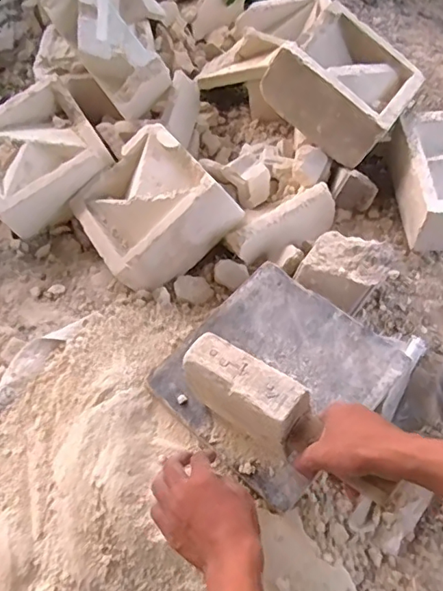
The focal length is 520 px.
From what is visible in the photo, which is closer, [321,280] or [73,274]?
[321,280]

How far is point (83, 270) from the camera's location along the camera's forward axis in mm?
836

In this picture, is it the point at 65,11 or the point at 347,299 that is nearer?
the point at 347,299

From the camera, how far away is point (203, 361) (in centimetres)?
55.4

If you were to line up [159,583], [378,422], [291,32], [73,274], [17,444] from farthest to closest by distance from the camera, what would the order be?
[291,32], [73,274], [17,444], [159,583], [378,422]

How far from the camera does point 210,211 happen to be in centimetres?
75.3

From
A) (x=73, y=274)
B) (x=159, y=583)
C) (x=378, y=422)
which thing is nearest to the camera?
(x=378, y=422)

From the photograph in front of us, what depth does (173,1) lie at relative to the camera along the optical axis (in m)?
1.056

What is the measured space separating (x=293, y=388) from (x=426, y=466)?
0.150 metres

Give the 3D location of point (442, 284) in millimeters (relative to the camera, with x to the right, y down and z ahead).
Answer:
(335, -16, 769)

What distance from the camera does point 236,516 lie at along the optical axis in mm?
477

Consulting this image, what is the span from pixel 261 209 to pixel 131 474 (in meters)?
0.453

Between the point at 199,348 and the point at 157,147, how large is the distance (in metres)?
0.378

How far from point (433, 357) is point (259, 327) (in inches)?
9.90

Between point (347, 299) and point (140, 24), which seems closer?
point (347, 299)

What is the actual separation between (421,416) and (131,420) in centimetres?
37.8

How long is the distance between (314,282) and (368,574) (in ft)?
1.223

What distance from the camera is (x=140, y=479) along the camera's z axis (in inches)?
23.74

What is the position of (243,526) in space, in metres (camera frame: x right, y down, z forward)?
(0.020, 0.209, 0.465)

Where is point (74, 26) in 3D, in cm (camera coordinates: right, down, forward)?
(-23.2, -42.6, 84.9)

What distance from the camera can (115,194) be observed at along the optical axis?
0.847 meters

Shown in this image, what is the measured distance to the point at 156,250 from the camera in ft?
2.429

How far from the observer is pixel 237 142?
3.221 ft
